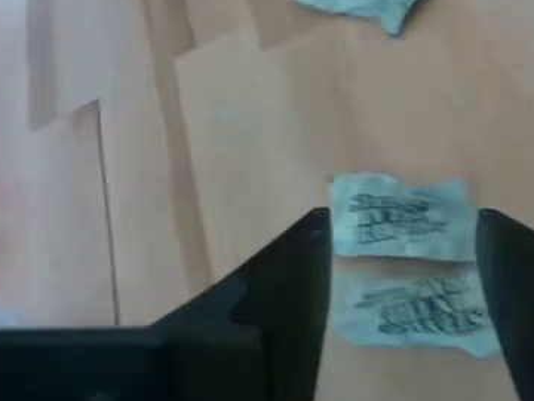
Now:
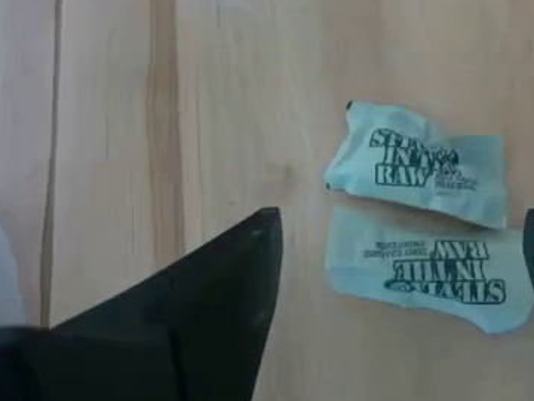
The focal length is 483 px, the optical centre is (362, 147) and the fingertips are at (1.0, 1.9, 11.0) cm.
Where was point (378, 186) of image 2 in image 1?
[361, 245]
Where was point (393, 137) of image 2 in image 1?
[366, 199]
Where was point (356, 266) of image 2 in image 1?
[351, 318]
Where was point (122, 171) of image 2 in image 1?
[165, 273]
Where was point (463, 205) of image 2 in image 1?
[434, 247]
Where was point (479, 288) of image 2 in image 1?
[460, 319]
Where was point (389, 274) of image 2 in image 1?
[379, 320]
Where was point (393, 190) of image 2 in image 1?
[374, 246]
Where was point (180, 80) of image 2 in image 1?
[197, 187]
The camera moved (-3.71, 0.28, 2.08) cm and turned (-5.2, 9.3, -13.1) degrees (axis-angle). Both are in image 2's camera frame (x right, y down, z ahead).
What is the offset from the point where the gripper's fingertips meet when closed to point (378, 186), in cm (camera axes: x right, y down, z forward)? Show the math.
Match in image 1: (361, 245)
Lens distortion: small
Corrected for the turn = (361, 245) rotated by (5.2, -9.3, 13.1) degrees = (266, 190)
Parallax in x = 266 - 378 = -112 px
Pixels from centre = 266 - 362 = -96 px
Depth = (focal length * move right - pixels from centre * move ahead) / parallax = (483 * (-3.71) - (-96) * 2.08) / (-112) = (-1791.93 - (-199.68)) / (-112) = -1592.25 / (-112) = 14.2 cm
Right of the camera = (x - centre x) * depth / focal length = (378 - 362) * 14.2 / 483 = 0.5 cm
Down from the camera = (y - centre y) * depth / focal length = (186 - 147) * 14.2 / 483 = 1.1 cm
From the fingertips = (right, down, depth) - fingertips = (0.5, 1.1, 14.2) - (1.0, 1.9, 11.0) = (-0.5, -0.8, 3.2) cm
Between the fingers? no
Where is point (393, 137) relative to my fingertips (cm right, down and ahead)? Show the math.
Match in image 1: (366, 199)
Lens distortion: small
Corrected for the turn = (366, 199) rotated by (5.2, -9.3, 13.1) degrees = (281, 146)
Parallax in x = 281 - 393 = -112 px
Pixels from centre = 281 - 362 = -81 px
Depth = (focal length * move right - pixels from centre * move ahead) / parallax = (483 * (-3.71) - (-81) * 2.08) / (-112) = (-1791.93 - (-168.48)) / (-112) = -1623.45 / (-112) = 14.5 cm
Right of the camera = (x - centre x) * depth / focal length = (393 - 362) * 14.5 / 483 = 0.9 cm
Down from the camera = (y - centre y) * depth / focal length = (137 - 147) * 14.5 / 483 = -0.3 cm
From the fingertips = (right, down, depth) - fingertips = (0.9, -0.3, 14.5) - (1.0, 1.9, 11.0) = (-0.1, -2.2, 3.5) cm
Between the fingers? no
